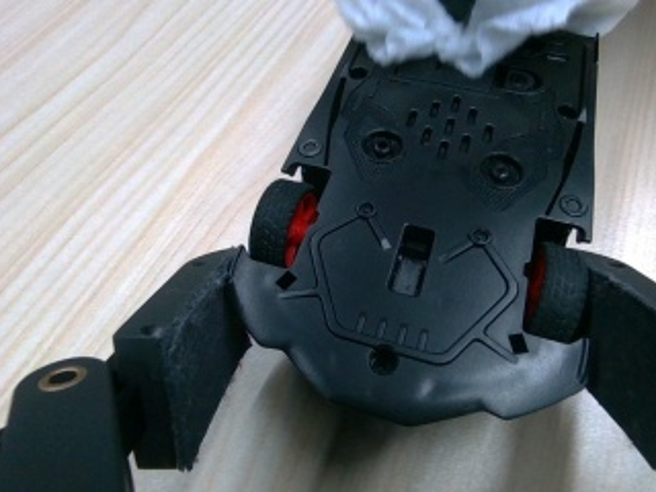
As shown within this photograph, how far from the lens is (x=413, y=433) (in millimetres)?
102

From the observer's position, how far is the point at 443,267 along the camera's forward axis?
0.078 metres

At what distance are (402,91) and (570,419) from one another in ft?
0.273

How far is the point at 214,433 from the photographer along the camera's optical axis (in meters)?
0.109

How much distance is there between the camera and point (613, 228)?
12.0cm

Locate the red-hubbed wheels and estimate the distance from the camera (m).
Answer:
[279, 220], 0.082 m

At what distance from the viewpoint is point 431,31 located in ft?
0.300

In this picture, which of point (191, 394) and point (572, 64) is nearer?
point (191, 394)

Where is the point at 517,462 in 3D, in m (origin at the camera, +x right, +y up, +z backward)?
(0.042, -0.048, -0.095)

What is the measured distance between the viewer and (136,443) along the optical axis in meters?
0.068

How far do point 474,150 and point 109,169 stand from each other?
128 millimetres

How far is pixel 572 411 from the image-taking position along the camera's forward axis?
3.88 inches

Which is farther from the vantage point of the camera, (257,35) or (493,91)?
(257,35)

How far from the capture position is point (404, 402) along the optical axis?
0.071 metres

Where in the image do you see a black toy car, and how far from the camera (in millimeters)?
[439, 224], 81 millimeters

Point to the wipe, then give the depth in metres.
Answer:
[472,50], 0.091 metres

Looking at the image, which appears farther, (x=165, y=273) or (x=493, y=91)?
(x=165, y=273)

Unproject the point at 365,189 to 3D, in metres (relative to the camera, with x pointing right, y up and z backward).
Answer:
(0.007, 0.011, -0.086)

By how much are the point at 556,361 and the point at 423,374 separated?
0.077 feet
